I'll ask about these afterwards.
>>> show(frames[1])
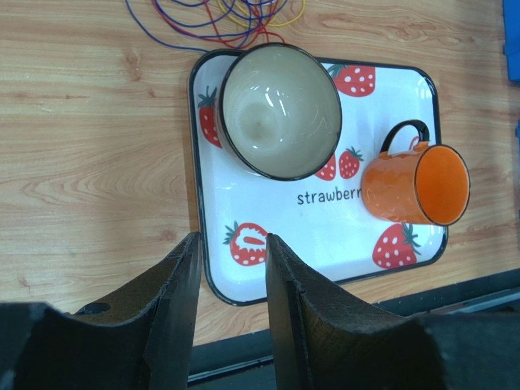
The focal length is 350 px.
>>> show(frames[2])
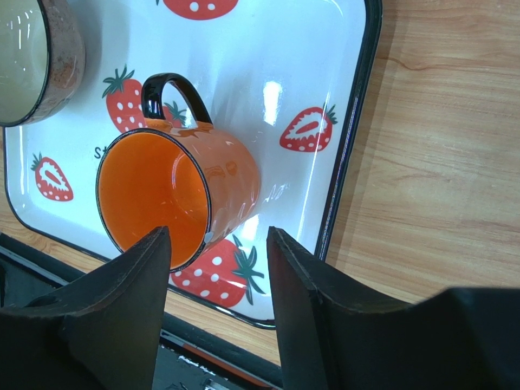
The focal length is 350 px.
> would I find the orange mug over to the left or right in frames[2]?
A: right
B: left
B
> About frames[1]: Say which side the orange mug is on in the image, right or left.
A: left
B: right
B
